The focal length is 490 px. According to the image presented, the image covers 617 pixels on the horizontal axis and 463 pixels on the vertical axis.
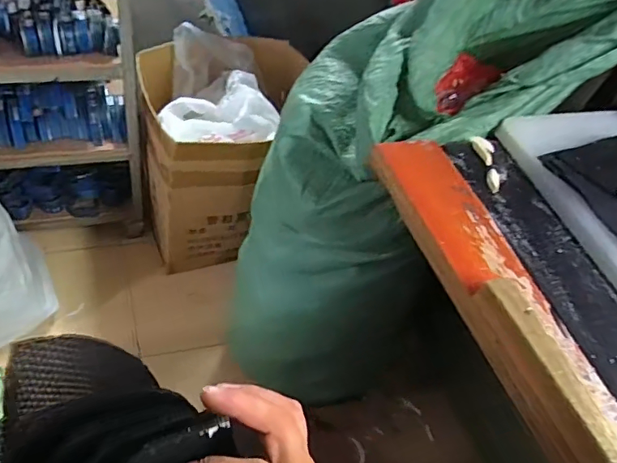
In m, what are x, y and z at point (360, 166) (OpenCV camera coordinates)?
(0.087, -0.111, 0.928)

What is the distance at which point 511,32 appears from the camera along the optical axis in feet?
3.20

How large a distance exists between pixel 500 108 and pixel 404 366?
0.82 m

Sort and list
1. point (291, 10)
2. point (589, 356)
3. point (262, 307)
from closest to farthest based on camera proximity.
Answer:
point (589, 356), point (262, 307), point (291, 10)

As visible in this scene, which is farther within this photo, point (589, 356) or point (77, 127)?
point (77, 127)

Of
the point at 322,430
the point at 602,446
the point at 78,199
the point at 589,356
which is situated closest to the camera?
the point at 602,446

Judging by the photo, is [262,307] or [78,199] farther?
[78,199]

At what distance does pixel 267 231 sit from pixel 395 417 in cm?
75.1

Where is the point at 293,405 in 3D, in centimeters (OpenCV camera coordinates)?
(-1.0, 10.7, 29.5)

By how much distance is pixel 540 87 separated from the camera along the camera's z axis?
36.35 inches

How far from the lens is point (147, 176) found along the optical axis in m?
1.69

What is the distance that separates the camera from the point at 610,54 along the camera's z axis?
0.86 meters

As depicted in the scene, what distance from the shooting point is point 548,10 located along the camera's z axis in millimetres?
940

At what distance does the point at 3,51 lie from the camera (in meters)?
1.25

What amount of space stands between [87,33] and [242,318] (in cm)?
86.6

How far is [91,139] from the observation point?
155.0cm

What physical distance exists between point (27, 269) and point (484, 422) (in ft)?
4.69

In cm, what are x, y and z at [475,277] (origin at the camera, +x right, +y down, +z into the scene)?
(21.5, 6.5, 68.2)

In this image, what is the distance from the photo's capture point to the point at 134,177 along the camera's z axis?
65.99 inches

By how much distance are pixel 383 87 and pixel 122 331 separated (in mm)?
1198

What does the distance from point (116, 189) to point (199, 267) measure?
0.41 metres

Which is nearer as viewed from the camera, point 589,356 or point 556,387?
point 556,387

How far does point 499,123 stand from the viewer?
36.08 inches
